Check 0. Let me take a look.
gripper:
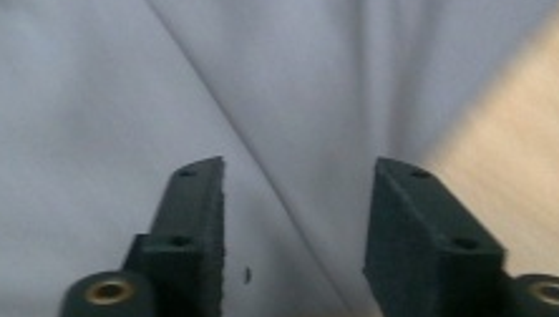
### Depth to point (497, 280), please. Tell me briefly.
About 2.9 inches.

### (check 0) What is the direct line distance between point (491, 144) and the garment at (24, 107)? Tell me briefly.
Somewhere around 5.4 inches.

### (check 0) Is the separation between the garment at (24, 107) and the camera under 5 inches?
No.

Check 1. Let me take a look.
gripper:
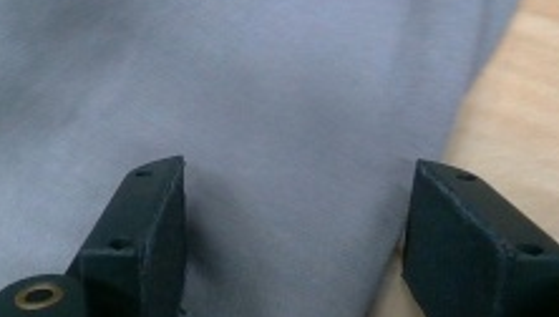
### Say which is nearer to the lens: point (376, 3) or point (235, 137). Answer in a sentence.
That would be point (235, 137).

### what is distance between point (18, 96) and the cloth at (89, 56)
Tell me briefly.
About 0.7 inches apart.

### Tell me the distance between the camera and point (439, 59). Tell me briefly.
Estimated at 5.1 inches.

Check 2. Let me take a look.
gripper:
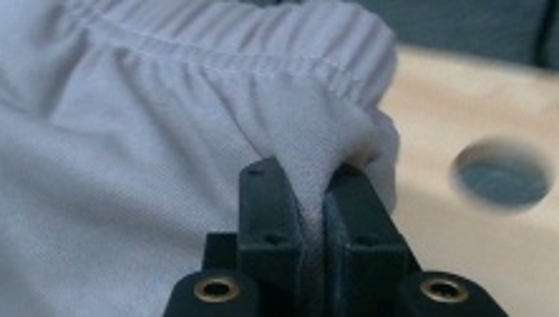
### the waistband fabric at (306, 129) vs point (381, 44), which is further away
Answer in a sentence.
Point (381, 44) lies farther out.

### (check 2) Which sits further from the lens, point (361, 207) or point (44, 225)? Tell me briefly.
Looks like point (44, 225).

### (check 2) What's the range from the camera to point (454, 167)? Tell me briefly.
About 12.2 inches from the camera.

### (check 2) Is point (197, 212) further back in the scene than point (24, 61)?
No.

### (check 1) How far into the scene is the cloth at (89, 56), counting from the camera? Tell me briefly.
4.5 inches.

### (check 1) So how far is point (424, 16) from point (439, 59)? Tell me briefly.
~0.4 inches

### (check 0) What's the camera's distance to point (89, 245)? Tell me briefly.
Looks like 5.5 inches.

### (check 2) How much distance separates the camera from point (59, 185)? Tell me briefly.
Looks like 4.5 inches.

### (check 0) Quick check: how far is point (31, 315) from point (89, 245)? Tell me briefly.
Somewhere around 0.9 inches.

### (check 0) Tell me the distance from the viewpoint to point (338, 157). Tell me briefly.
6.0 inches or so.

